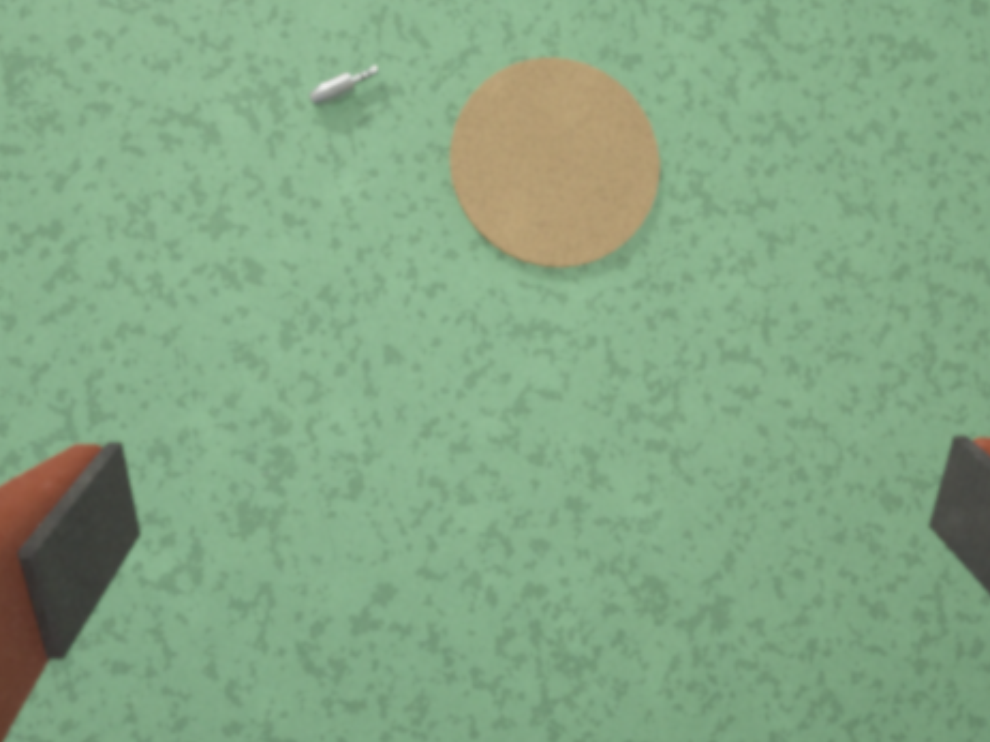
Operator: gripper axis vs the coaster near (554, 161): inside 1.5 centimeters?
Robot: no
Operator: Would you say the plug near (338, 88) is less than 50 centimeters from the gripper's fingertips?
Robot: yes
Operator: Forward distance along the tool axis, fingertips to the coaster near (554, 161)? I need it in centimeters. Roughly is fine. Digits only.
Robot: 29
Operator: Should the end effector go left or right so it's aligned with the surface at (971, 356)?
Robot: right
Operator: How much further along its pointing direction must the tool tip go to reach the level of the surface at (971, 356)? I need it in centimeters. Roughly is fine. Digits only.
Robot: 27
